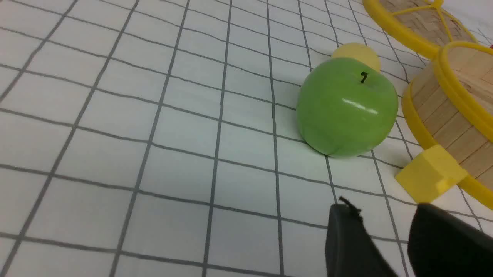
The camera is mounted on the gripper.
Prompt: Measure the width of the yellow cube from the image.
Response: 4.7 centimetres.

